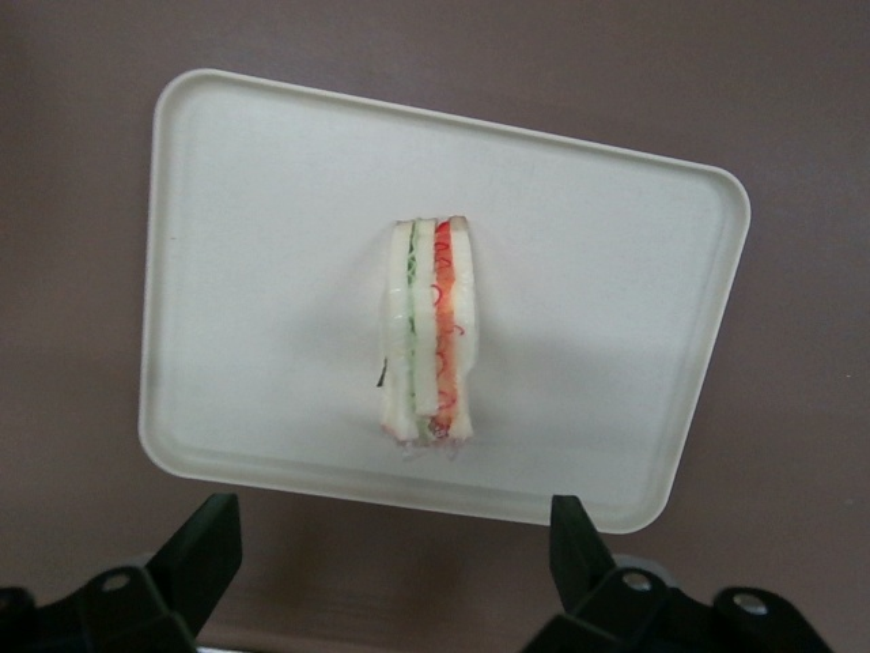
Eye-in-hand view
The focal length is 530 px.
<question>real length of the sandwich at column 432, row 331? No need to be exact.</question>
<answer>approx. 14 cm</answer>
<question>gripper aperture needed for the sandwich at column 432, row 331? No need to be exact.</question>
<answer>approx. 6 cm</answer>
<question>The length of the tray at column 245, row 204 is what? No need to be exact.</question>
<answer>approx. 39 cm</answer>
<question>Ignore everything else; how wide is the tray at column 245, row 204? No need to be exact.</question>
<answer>approx. 27 cm</answer>
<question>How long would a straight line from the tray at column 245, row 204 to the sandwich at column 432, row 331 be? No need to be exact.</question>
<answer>approx. 15 cm</answer>
